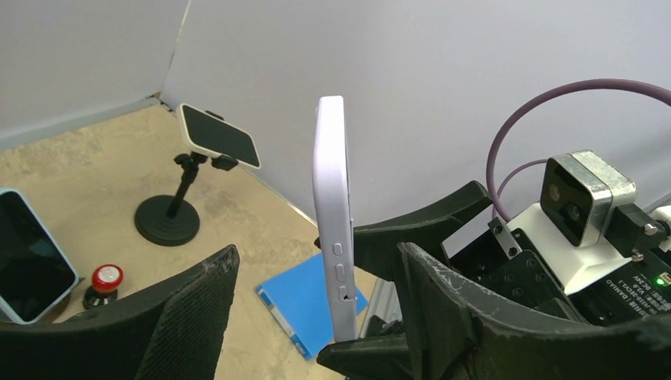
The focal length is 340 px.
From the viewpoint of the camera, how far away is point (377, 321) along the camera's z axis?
0.753 metres

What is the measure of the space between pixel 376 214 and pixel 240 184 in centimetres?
34.1

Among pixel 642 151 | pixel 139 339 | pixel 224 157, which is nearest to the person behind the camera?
pixel 139 339

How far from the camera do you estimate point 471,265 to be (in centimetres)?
23.6

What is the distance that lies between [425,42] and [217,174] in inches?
20.95

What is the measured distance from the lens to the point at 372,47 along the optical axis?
0.685m

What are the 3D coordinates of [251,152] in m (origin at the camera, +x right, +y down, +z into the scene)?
(-0.149, -0.068, 0.569)

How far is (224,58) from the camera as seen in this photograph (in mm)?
801

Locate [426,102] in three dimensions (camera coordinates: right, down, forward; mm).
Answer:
(176, -187, 699)

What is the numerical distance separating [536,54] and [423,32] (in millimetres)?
205

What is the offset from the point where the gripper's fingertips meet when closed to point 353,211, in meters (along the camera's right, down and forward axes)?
(0.040, 0.022, 0.728)

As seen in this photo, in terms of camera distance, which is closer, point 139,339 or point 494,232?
point 139,339

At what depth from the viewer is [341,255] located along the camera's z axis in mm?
132

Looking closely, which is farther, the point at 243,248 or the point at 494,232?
the point at 243,248

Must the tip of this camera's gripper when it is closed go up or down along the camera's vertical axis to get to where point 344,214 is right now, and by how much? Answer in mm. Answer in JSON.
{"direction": "up", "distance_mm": 18}

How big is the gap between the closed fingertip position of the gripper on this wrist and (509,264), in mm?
121

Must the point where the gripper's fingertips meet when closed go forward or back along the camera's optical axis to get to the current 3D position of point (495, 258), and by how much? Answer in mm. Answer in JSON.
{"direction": "forward", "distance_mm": 77}

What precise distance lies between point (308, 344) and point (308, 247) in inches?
9.47

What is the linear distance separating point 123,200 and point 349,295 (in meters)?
0.615

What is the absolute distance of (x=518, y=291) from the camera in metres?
0.189

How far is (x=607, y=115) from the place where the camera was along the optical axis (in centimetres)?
61.0

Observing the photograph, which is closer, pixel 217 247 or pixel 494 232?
pixel 494 232

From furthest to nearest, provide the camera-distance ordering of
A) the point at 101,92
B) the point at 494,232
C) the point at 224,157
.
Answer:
the point at 101,92 > the point at 224,157 > the point at 494,232

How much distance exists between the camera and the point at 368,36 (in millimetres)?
678

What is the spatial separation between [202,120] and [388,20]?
404 mm

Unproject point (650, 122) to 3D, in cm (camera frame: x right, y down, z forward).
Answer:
(54.8, -12.5, 59.4)

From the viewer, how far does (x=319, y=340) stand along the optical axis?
0.627 metres
